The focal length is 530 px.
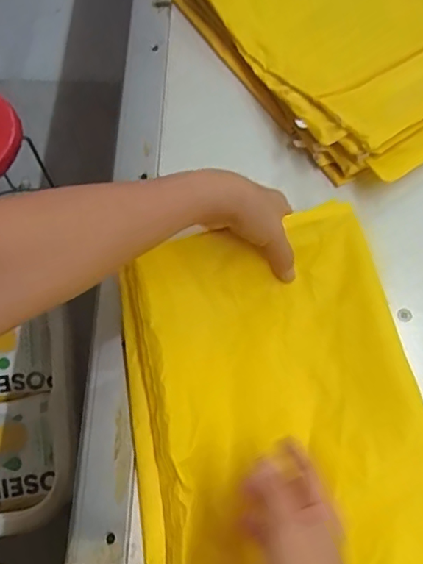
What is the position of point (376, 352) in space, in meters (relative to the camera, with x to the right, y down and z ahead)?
(0.149, 0.065, 0.477)

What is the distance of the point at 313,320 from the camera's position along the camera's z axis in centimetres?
48.6

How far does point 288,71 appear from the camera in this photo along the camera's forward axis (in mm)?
609

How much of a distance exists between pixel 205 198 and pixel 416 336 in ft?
0.835

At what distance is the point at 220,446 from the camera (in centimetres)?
43.7

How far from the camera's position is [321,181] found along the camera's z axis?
0.580 meters

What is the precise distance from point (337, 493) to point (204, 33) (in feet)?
1.812

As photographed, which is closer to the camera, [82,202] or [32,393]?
[82,202]

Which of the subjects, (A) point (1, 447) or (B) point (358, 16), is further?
(A) point (1, 447)

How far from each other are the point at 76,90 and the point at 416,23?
1.236 meters

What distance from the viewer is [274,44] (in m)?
0.637

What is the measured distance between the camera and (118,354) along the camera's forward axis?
0.494m

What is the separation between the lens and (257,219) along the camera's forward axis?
441 millimetres

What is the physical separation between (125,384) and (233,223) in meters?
0.180

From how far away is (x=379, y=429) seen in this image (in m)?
0.448

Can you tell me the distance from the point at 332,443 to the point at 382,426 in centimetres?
4.7

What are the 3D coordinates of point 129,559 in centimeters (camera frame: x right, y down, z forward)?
(-6.8, 23.2, 42.0)

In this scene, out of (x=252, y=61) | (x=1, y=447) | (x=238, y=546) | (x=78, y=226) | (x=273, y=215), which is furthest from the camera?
(x=1, y=447)

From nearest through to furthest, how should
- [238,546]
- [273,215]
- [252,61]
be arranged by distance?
[238,546] < [273,215] < [252,61]

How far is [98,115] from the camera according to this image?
5.527 feet

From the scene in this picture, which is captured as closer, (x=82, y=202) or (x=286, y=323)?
(x=82, y=202)

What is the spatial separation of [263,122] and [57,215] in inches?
14.13

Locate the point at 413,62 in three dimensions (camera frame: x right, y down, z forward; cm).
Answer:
(22.3, -24.0, 61.1)
